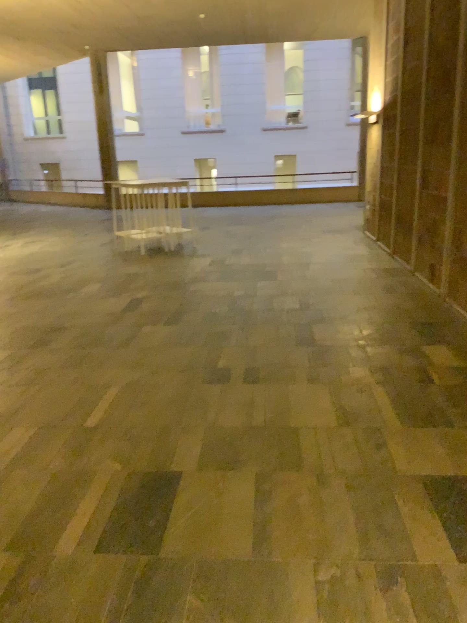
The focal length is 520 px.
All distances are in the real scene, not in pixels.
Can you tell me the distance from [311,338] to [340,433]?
1.61 meters

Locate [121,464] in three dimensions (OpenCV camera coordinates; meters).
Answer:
(-0.59, 0.85, 2.75)

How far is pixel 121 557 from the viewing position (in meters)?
2.11

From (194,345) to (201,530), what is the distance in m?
2.31

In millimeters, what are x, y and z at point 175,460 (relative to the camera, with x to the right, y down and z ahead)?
(-307, 831, 2783)

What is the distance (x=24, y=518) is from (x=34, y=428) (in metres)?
0.87

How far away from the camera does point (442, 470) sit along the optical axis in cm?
262

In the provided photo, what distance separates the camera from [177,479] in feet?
8.58

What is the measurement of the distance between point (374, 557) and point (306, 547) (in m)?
0.27

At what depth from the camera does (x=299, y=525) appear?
7.38 feet

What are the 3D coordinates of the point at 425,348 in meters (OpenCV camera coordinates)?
(1.55, 0.35, 4.18)

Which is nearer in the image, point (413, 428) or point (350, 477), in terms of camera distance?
point (350, 477)

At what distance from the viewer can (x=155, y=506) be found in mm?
2412

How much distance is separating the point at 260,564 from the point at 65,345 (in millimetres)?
3013

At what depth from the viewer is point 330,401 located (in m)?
3.38

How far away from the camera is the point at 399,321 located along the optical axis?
4.82 meters

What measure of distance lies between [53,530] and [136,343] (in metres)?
2.36

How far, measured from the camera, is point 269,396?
3486 millimetres

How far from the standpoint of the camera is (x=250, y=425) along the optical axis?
3113mm
